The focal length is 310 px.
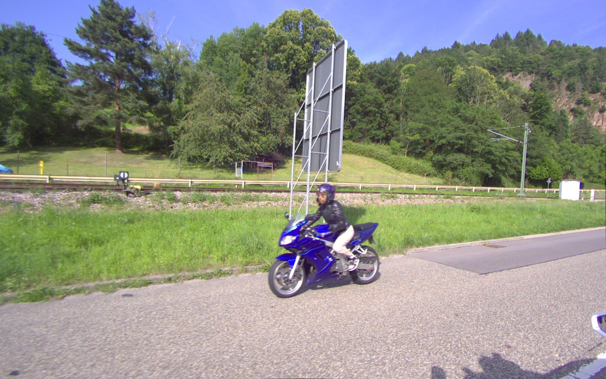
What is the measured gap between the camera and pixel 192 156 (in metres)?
40.8

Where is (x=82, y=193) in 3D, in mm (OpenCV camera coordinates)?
(-7379, 46, 10300)

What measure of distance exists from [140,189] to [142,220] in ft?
17.6

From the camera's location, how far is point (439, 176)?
52.7m

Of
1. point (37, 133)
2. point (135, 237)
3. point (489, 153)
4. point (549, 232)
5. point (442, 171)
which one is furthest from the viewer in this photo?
point (442, 171)

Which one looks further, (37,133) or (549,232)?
(37,133)

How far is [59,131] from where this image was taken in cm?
3851

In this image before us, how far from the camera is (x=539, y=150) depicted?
57.7 m

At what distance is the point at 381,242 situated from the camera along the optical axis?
4.98 metres

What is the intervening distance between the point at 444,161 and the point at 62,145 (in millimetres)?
55253

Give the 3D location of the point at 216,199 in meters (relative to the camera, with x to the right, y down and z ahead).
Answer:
(-3.59, 0.28, 12.52)

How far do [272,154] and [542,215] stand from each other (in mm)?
32829

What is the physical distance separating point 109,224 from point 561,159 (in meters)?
93.5

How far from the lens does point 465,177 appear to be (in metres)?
47.6

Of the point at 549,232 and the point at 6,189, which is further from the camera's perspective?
the point at 549,232

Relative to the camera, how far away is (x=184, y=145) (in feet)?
116

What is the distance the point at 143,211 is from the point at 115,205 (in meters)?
1.88

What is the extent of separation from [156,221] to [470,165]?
5003 cm

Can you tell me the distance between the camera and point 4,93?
30721mm

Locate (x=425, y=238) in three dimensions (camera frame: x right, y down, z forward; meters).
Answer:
(3.38, 1.27, 8.76)

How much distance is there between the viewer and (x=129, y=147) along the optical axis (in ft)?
134

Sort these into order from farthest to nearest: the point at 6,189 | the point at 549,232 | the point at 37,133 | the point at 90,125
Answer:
the point at 90,125, the point at 37,133, the point at 549,232, the point at 6,189

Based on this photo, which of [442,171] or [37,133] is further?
[442,171]
